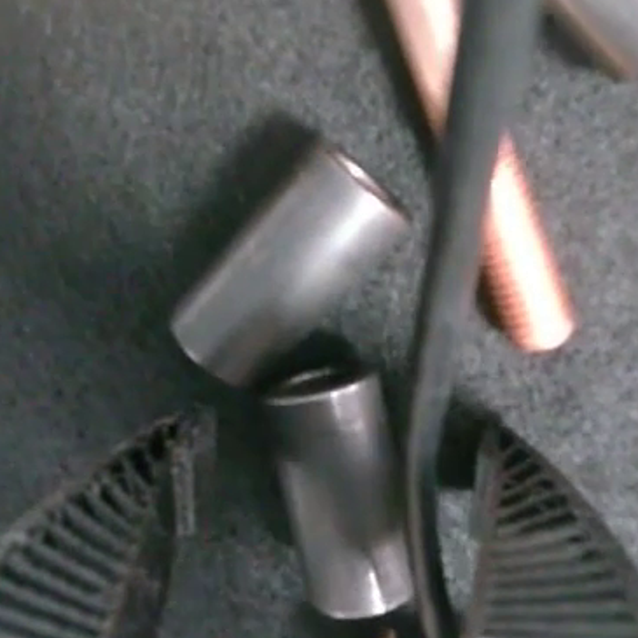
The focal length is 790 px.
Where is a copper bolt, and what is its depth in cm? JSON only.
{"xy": [418, 7], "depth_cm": 11.8}
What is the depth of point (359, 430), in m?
0.122
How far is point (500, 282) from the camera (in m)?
0.126
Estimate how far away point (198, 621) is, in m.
0.159
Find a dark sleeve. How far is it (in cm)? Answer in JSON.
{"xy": [343, 506], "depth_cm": 12.4}
